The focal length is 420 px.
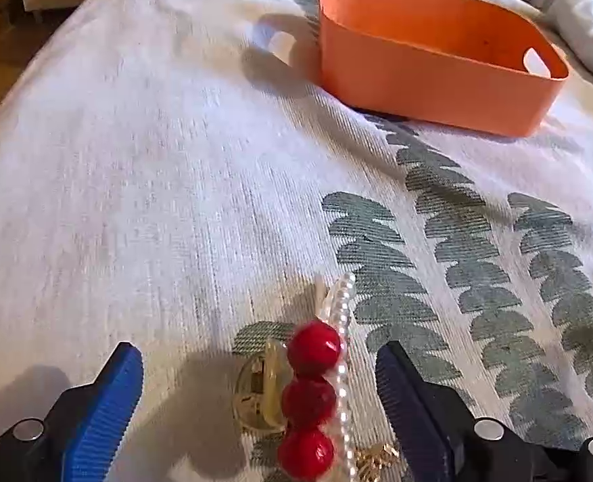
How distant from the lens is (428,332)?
199mm

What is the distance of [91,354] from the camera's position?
6.03 inches

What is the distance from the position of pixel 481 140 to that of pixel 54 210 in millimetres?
294

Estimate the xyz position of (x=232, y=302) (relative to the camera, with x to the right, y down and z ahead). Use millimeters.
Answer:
(-28, 28, 184)

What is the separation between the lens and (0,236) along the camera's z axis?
18.4 cm

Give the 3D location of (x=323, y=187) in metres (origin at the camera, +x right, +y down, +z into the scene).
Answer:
(0.016, -0.031, 0.239)

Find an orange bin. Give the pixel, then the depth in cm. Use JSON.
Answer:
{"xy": [436, 61], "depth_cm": 24.3}

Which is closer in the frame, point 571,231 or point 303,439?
point 303,439

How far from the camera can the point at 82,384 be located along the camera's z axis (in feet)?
0.475

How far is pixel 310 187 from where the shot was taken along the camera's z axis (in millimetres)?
236

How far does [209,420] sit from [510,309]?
0.172 meters

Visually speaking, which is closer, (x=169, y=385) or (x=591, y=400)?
(x=169, y=385)

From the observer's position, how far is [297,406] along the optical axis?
0.416 feet

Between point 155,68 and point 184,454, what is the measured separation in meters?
0.258

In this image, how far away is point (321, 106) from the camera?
274mm

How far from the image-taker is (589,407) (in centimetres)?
17.6

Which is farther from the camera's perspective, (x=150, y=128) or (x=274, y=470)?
(x=150, y=128)

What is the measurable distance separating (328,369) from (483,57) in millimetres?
359
